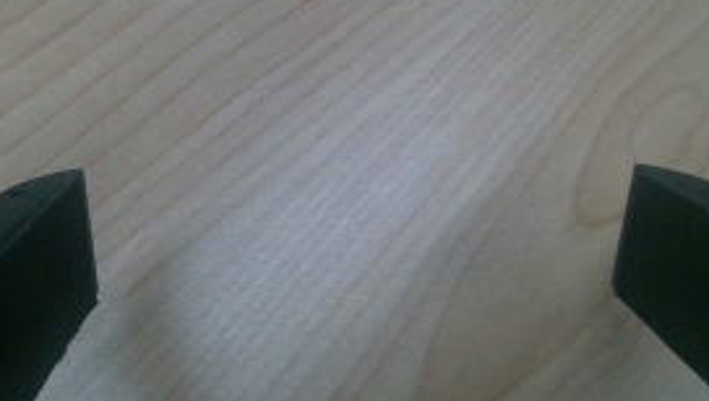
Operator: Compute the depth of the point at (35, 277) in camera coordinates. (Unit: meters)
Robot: approximately 0.071 meters
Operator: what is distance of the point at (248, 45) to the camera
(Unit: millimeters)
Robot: approximately 133 millimeters
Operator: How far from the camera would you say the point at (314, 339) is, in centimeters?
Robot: approximately 11.0 centimeters
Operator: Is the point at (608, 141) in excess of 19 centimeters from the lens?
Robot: no
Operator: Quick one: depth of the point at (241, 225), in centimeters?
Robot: approximately 11.7 centimeters
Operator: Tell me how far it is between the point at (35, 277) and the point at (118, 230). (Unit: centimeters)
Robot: approximately 4.4 centimeters
